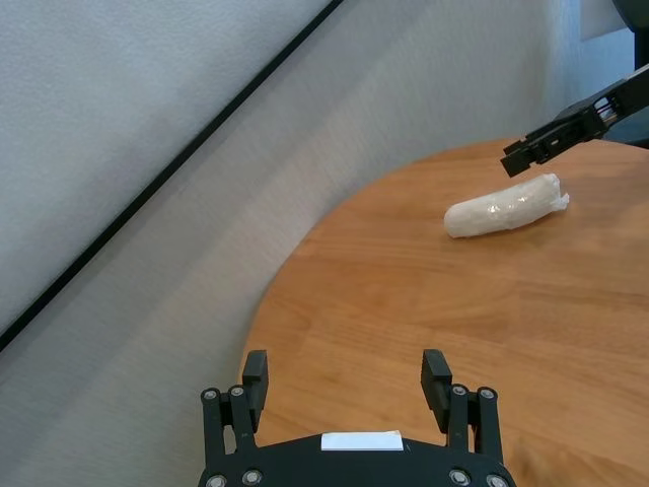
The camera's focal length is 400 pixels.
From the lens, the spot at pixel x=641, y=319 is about 0.354 m away.
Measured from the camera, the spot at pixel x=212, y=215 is 0.550 m away.
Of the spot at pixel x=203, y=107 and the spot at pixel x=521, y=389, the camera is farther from the spot at pixel x=203, y=107.
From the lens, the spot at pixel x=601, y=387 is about 0.338 m away.
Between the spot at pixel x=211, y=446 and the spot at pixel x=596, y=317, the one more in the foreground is the spot at pixel x=211, y=446.
